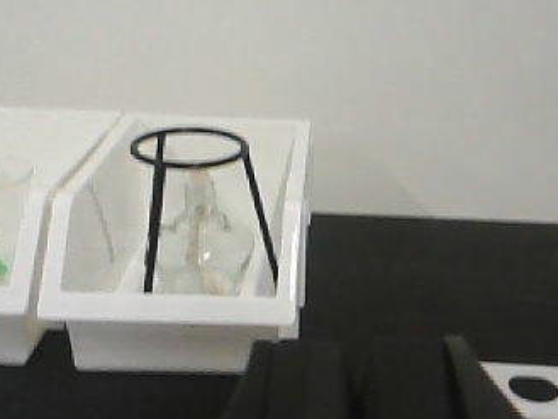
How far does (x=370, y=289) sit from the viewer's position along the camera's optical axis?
0.661 meters

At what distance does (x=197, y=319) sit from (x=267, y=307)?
1.62 inches

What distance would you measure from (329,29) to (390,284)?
0.749ft

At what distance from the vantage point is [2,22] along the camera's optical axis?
0.753m

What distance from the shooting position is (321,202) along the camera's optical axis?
79.4 cm

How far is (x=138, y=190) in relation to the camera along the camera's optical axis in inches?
27.54

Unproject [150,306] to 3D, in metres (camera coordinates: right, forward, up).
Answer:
(-0.075, 0.512, -0.057)

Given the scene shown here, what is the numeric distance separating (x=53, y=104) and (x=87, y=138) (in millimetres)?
85

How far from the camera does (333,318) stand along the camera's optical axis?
0.620 meters

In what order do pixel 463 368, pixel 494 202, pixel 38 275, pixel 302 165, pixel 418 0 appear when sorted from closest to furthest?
pixel 463 368 → pixel 38 275 → pixel 302 165 → pixel 418 0 → pixel 494 202

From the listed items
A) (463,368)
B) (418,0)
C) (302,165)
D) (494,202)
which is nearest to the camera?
(463,368)

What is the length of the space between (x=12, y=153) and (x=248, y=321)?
1.047 ft

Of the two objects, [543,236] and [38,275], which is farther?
[543,236]

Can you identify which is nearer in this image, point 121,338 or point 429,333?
point 121,338

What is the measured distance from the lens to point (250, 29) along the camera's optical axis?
0.733m

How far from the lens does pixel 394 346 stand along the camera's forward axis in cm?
11.2

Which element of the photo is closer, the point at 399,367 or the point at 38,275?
the point at 399,367

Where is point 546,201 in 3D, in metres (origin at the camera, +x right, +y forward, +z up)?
(0.251, 0.772, 0.007)

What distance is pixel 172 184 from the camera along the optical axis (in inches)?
22.48

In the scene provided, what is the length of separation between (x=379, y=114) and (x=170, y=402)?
34.2 centimetres

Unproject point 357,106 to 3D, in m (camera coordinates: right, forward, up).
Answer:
(0.070, 0.752, 0.093)

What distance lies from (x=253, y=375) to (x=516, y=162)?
0.695m

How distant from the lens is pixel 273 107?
0.760 m
